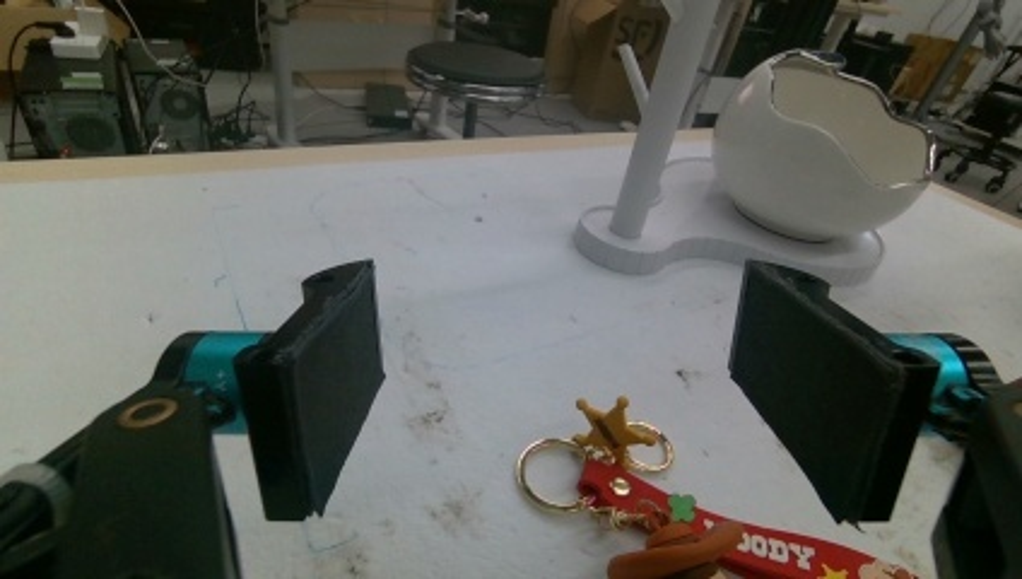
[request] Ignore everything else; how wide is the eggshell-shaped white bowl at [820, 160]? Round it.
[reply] To fit around the eggshell-shaped white bowl at [820, 160], the fingers should spread 0.12 m.
